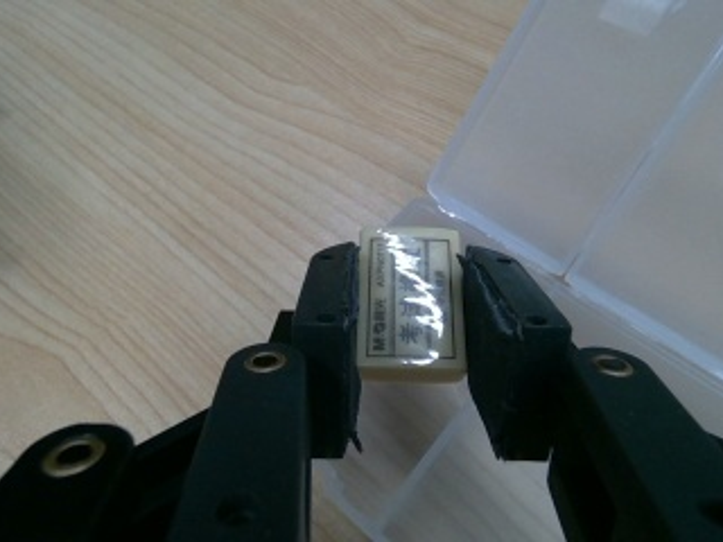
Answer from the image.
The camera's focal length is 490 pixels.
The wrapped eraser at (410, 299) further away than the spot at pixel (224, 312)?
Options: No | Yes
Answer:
No
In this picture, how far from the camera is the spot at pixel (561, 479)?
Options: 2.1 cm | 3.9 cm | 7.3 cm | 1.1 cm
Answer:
7.3 cm
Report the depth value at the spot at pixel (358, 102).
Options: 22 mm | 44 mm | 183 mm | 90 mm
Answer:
183 mm
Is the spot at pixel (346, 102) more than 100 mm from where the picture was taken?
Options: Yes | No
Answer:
Yes
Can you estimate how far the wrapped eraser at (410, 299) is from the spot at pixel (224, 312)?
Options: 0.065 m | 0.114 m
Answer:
0.065 m
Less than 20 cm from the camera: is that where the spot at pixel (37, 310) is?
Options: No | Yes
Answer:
Yes
